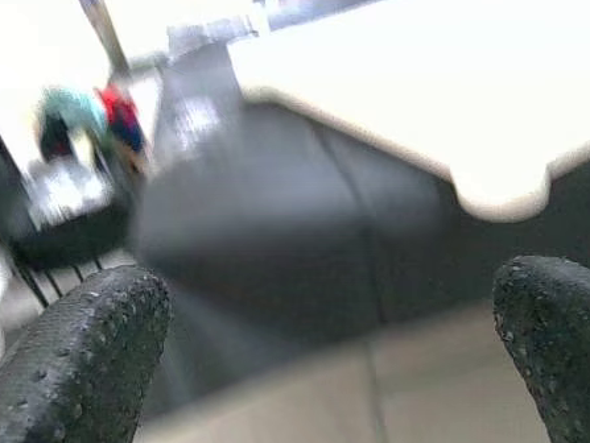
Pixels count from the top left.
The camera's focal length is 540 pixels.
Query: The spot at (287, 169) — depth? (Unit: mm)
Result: 398 mm.
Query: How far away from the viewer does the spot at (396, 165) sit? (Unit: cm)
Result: 37.4 cm.
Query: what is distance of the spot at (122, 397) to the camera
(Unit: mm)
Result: 75 mm.
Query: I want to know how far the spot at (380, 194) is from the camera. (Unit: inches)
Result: 14.1 in.
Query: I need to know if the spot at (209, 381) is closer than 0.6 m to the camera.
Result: Yep.
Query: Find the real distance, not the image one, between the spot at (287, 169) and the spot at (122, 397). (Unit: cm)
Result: 33.0 cm.
